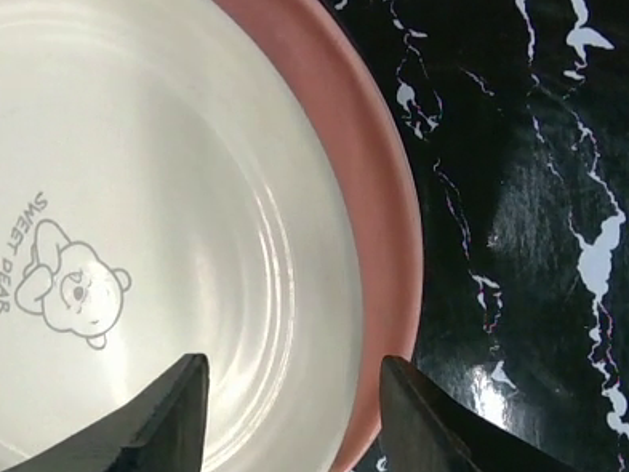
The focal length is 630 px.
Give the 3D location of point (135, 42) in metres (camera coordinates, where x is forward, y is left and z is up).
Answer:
(0.164, 0.046, 0.050)

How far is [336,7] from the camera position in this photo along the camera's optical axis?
0.21m

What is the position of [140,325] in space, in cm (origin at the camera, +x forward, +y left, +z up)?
(19.4, 5.5, -2.8)

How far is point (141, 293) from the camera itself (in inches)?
7.50

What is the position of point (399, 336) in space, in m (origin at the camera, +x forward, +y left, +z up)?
(0.174, -0.024, -0.028)

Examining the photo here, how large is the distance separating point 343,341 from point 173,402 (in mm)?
61

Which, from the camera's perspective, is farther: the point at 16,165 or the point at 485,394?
the point at 485,394

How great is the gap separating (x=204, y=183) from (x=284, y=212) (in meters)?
0.03

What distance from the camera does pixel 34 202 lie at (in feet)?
0.62

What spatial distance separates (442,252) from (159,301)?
0.322ft

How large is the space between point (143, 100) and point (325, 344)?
0.08 meters

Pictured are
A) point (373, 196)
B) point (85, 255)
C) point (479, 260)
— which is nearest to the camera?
point (373, 196)

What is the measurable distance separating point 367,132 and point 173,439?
0.09 meters

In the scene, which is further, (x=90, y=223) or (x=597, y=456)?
(x=597, y=456)

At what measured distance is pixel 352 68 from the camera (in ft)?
0.53

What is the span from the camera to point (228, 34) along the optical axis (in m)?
0.15

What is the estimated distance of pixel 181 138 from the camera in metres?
0.17

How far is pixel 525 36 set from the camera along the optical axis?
203 millimetres

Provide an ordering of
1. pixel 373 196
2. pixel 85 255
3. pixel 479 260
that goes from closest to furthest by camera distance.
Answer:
pixel 373 196 → pixel 85 255 → pixel 479 260

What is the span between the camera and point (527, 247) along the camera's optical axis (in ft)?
0.71

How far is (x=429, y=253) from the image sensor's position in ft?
0.73

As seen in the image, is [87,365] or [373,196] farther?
[87,365]

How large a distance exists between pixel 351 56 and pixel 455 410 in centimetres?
9.5
